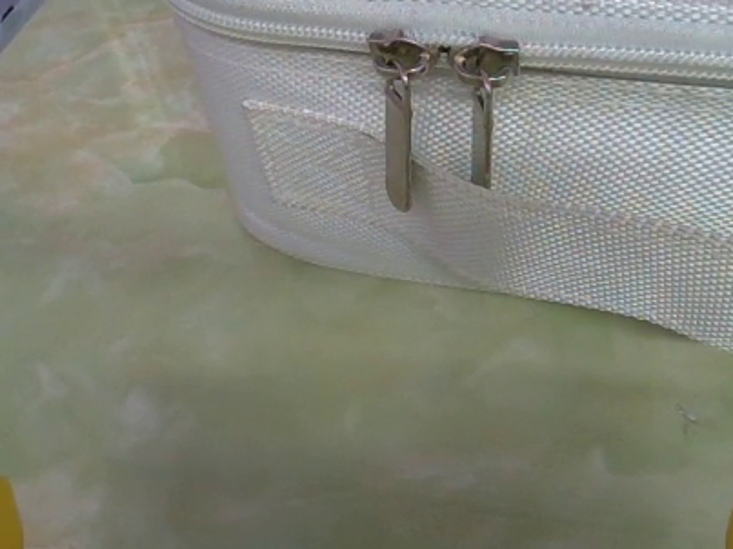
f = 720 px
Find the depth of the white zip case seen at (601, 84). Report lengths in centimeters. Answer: That's 13.2 cm.
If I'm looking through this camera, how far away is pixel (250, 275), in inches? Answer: The depth is 8.4 in.
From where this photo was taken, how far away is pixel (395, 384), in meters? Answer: Estimated at 0.186 m.
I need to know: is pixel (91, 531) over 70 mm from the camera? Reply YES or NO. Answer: YES
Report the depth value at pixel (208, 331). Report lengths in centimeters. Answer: Approximately 20.2 cm.
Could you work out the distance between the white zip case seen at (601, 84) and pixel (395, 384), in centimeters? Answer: Approximately 9.1 cm.
